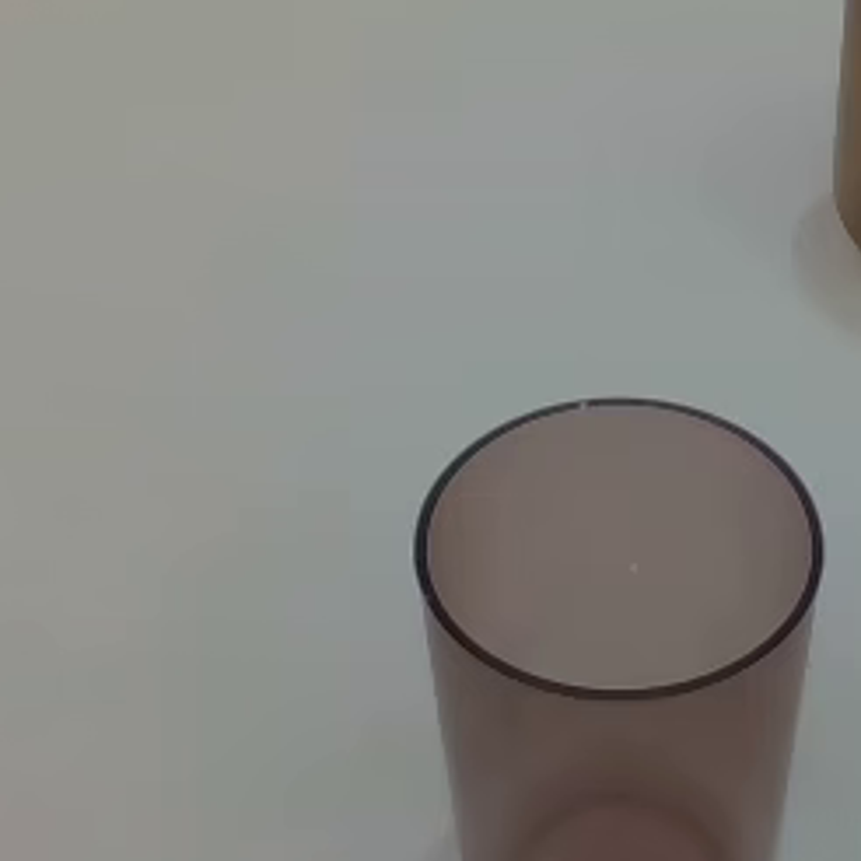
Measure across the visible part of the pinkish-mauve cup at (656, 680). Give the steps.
True size ≈ 5.8 cm
Edge pixels: (435, 680), (799, 680)
Size in pixels = 799 - 435 = 364 px
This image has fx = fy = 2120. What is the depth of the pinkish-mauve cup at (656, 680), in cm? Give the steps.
Distance from the camera = focal length · true size / size in pixels = 2120 · 5.8 / 364 = 33.8 cm
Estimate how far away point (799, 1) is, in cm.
58.7
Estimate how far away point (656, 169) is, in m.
0.539
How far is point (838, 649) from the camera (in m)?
0.432
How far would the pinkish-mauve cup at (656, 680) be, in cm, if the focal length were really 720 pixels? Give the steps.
Distance from the camera = focal length · true size / size in pixels = 720 · 5.8 / 364 = 11.5 cm
